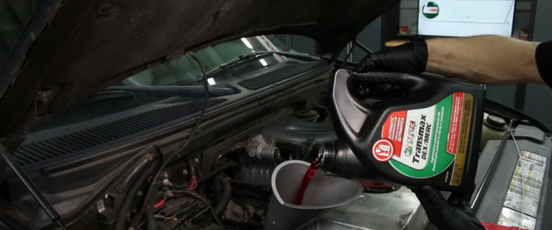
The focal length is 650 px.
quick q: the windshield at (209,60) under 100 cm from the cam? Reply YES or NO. NO
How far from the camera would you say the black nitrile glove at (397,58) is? 138 cm
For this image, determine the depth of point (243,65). 211 cm
